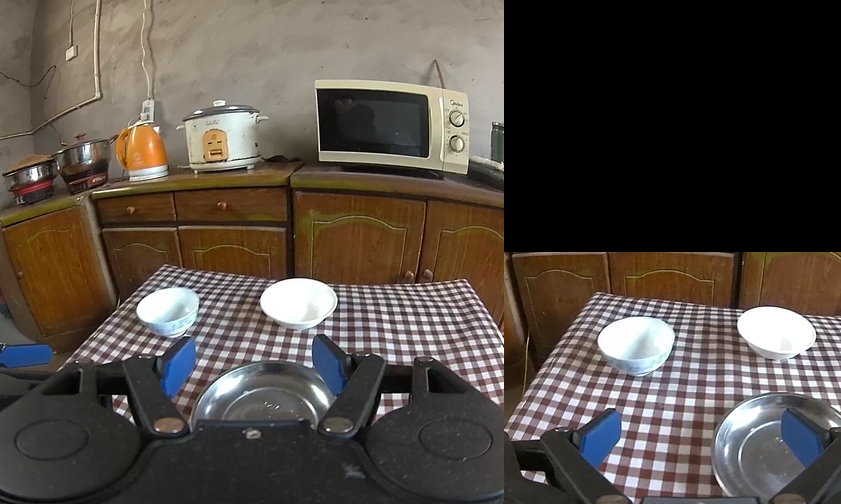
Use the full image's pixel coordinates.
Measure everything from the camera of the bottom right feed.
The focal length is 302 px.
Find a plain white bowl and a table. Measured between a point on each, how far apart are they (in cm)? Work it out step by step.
Plain white bowl: pixel (776, 337), depth: about 60.7 cm
Table: pixel (688, 392), depth: about 48.7 cm
Gap in the image plane: about 19.9 cm
Depth gap = 60.7 - 48.7 = 12.0 cm
Straight-line distance = sqrt(gap in the image plane^2 + depth gap^2) = sqrt(19.9^2 + 12.0^2) = 23.2 cm
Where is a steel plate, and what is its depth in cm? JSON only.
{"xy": [756, 457], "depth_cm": 38.6}
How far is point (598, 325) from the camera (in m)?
0.627
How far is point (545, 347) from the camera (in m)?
1.046
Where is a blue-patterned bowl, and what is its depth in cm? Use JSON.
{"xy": [636, 346], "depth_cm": 54.1}
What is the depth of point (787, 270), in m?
0.786
